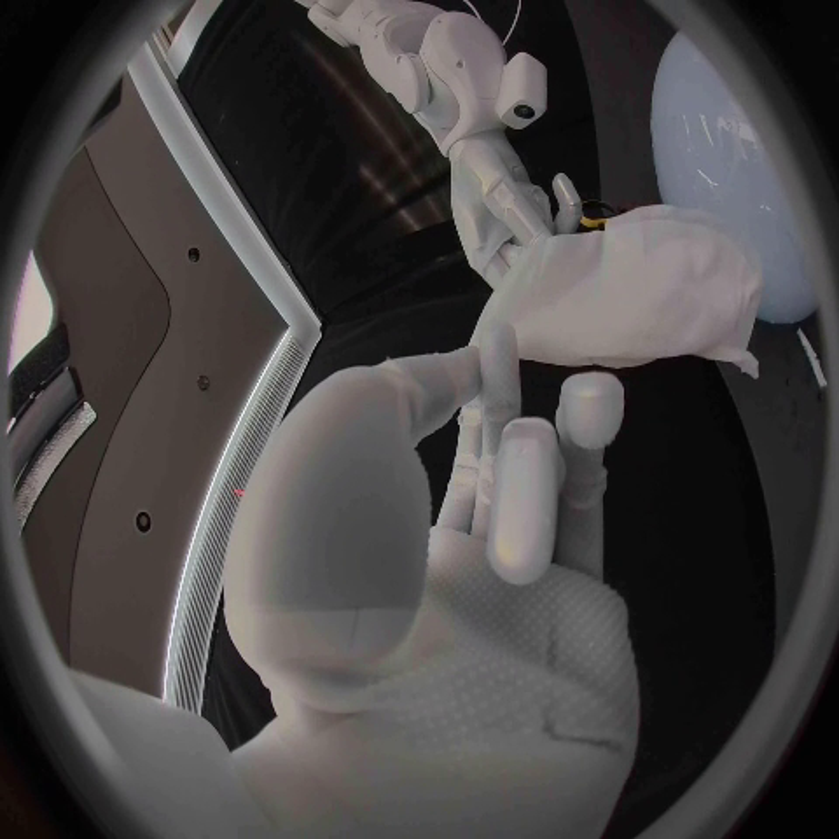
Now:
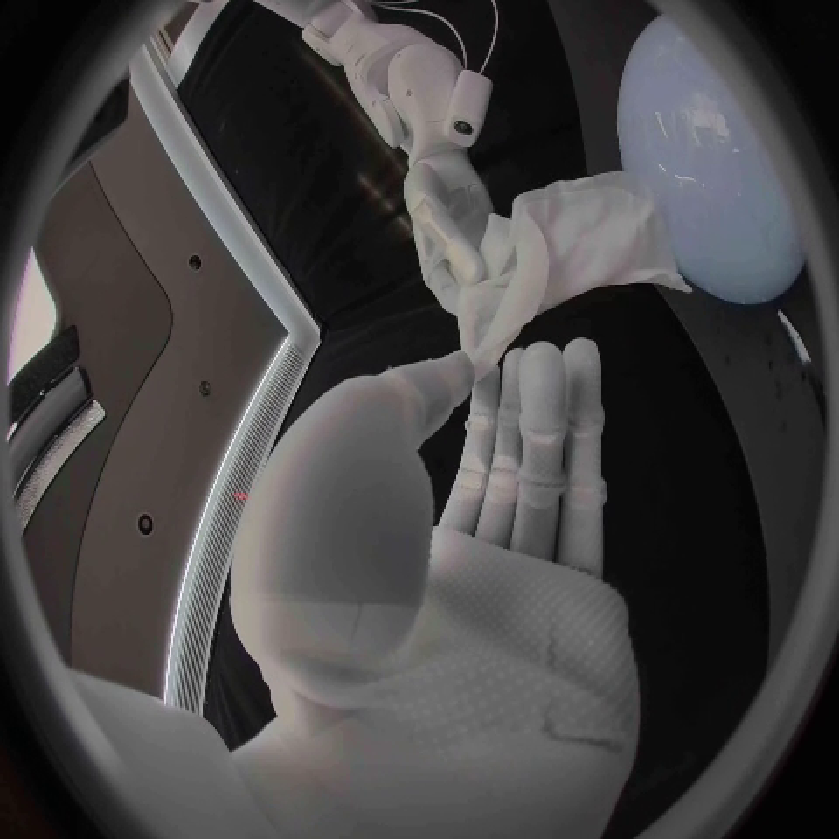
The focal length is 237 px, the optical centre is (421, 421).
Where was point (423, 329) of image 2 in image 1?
[425, 325]
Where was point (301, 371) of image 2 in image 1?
[301, 366]
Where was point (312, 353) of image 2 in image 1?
[312, 348]
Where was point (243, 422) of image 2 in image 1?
[242, 417]
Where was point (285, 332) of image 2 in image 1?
[285, 326]
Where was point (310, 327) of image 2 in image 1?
[310, 321]
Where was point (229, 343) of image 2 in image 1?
[228, 337]
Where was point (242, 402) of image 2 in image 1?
[241, 397]
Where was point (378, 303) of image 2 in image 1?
[380, 297]
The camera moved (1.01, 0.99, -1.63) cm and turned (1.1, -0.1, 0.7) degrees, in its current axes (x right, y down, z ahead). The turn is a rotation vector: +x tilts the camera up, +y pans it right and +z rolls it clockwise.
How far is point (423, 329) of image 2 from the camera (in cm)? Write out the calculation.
Same point in image 1: (425, 325)
Lens distortion: too large to triangulate
Estimated depth ≈ 103.4 cm
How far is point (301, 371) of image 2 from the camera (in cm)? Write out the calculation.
Same point in image 1: (301, 366)
Lens distortion: too large to triangulate
Estimated depth ≈ 140.1 cm
